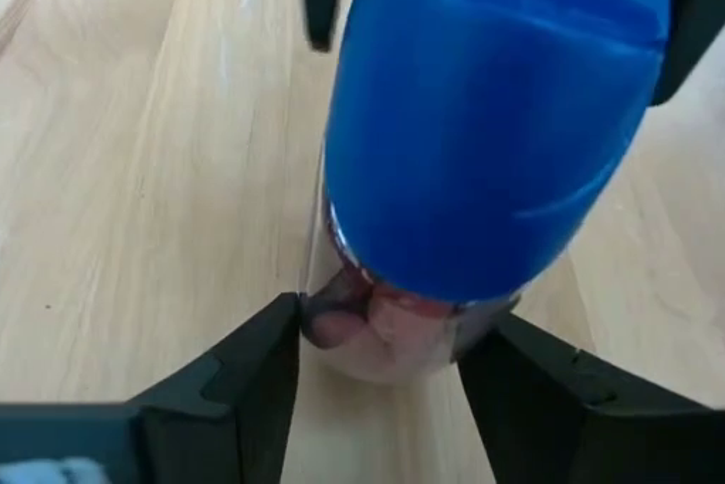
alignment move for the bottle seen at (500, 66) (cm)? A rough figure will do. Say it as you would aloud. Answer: right one centimetre, up six centimetres
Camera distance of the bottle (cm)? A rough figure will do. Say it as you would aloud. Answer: five centimetres
